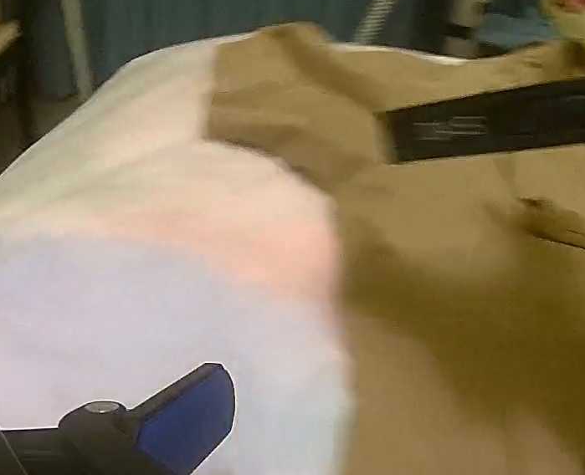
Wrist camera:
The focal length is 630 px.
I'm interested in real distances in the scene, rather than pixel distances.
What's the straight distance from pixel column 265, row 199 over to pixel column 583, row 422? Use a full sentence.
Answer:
Measured point to point, pixel column 265, row 199 and pixel column 583, row 422 are 0.237 meters apart.
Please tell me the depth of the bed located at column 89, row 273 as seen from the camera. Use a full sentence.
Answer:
Seen from the camera, the bed located at column 89, row 273 lies at a depth of 0.345 meters.
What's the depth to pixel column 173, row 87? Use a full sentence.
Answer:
The depth at pixel column 173, row 87 is 0.521 meters.
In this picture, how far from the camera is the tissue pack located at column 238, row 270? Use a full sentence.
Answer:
There isn't a tissue pack in this view.
